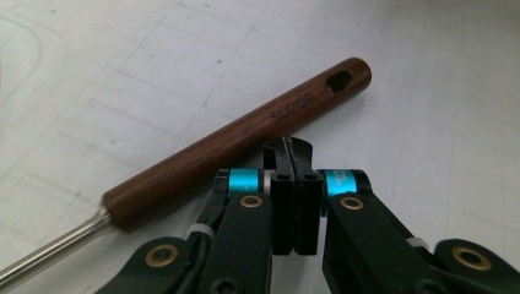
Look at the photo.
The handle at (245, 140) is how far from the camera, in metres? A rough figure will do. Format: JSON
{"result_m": 0.10}
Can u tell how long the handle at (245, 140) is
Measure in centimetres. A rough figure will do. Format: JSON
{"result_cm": 13}
